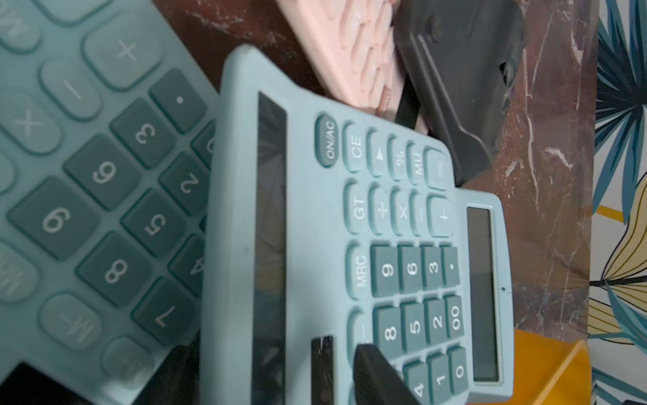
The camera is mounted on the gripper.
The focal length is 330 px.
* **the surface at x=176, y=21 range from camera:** 0.12m
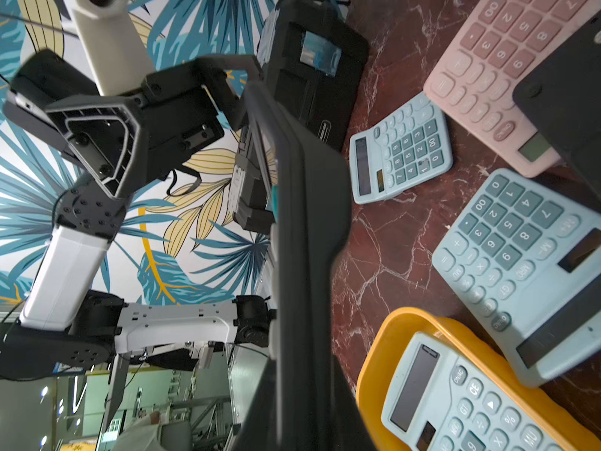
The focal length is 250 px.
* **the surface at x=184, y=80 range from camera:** 0.23m
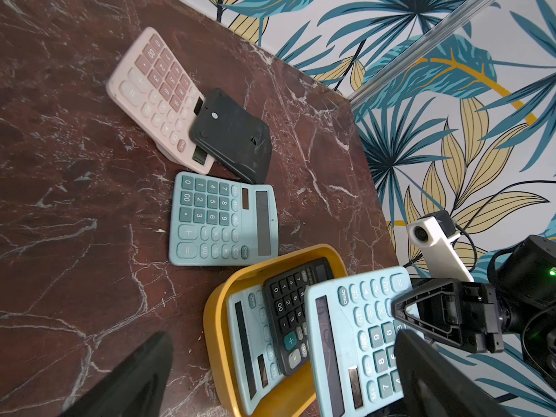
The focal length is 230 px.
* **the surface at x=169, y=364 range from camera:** 0.10m
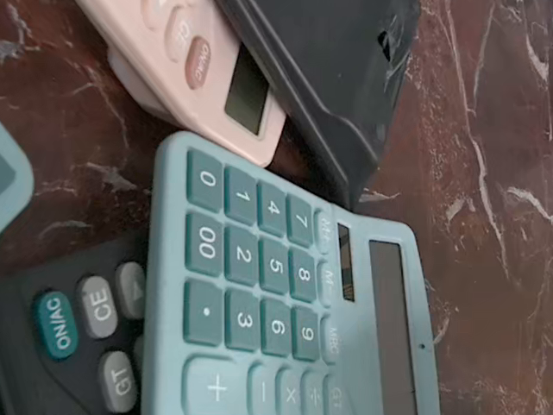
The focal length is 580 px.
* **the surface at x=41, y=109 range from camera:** 0.19m
